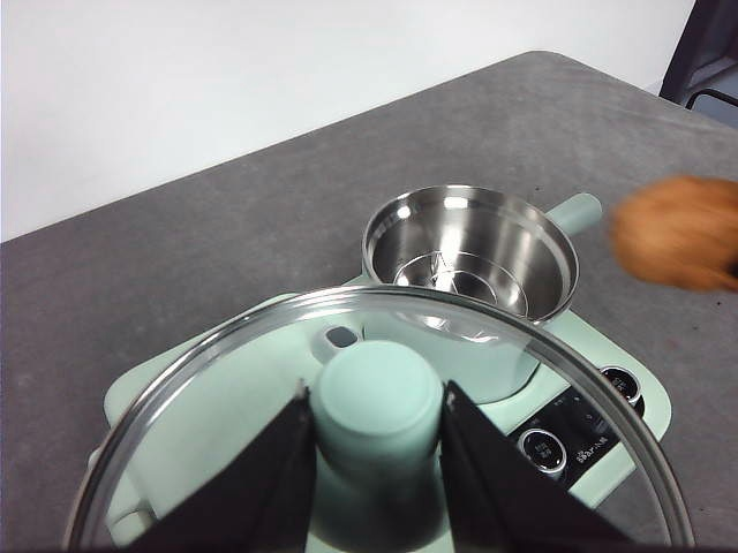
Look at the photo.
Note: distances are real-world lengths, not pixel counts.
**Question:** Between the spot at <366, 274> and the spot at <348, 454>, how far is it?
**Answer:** 10.6 inches

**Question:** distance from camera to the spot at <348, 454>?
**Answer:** 4.2 inches

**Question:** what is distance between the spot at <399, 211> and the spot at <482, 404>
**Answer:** 6.5 inches

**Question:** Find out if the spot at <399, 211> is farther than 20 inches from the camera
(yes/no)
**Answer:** no

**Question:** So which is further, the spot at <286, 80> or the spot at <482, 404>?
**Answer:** the spot at <286, 80>

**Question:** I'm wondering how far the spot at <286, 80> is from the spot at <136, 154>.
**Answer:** 8.4 inches

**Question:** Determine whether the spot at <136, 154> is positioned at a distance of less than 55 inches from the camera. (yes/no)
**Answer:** yes

